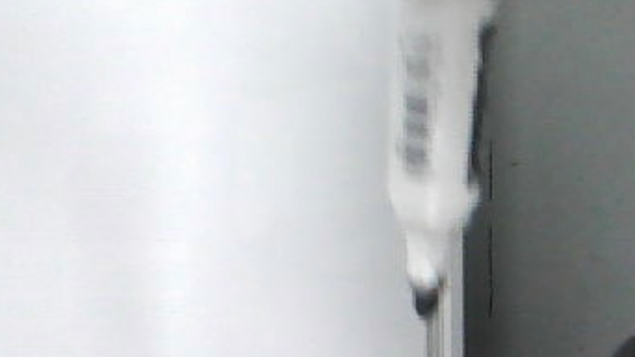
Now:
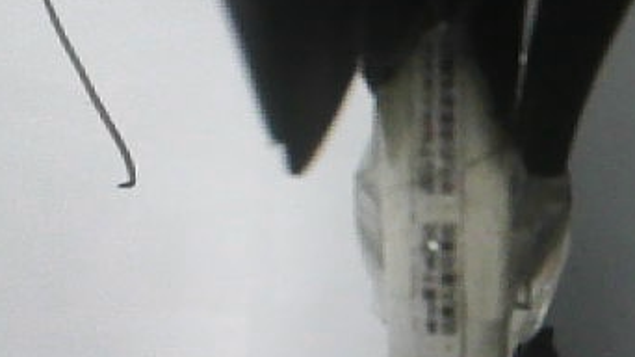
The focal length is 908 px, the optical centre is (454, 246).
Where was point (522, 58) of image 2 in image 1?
moved
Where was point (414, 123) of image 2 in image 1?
moved
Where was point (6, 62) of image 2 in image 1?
out of view
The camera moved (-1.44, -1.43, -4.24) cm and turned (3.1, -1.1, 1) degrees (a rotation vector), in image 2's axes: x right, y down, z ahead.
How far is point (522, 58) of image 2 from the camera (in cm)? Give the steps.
Same point in image 1: it moved, so can't triangulate
Estimated depth ≈ 9.9 cm
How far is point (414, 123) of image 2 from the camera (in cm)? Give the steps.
Same point in image 1: it moved, so can't triangulate
Estimated depth ≈ 10.0 cm
